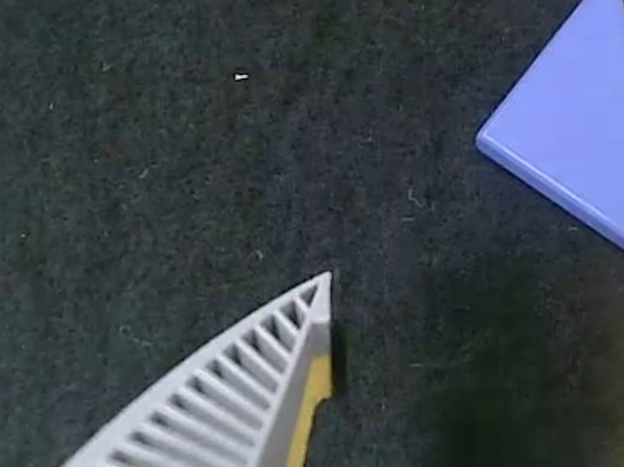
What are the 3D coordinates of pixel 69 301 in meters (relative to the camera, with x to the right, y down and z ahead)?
(-0.051, 0.014, 0.168)

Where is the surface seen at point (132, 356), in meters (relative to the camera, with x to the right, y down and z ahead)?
(-0.037, 0.025, 0.162)

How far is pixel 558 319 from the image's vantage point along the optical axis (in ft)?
0.47

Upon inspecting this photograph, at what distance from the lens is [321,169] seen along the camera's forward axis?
161mm

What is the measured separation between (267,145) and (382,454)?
0.07 metres

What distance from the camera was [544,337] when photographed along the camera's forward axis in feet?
0.47

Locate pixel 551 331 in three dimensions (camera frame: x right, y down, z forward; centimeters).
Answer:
(4.6, 1.9, 14.4)

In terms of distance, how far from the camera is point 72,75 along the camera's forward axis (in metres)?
0.18

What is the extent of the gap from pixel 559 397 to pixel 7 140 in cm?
13.3

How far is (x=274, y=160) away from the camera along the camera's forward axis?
164mm

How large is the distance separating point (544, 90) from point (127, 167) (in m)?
0.09

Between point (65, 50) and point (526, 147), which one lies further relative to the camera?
point (65, 50)

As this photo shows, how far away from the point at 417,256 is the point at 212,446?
6.9 cm

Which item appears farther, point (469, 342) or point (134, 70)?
point (134, 70)

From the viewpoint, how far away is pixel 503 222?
0.15 m

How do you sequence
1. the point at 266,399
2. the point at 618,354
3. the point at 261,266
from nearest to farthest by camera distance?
the point at 266,399, the point at 618,354, the point at 261,266

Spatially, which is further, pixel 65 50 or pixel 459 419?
pixel 65 50

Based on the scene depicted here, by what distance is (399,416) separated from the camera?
5.80 inches

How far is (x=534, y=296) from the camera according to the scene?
146mm

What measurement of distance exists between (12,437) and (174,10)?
0.10 m

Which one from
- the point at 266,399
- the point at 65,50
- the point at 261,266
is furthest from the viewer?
the point at 65,50

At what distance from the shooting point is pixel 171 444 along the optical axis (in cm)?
9.5

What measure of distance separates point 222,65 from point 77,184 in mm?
42
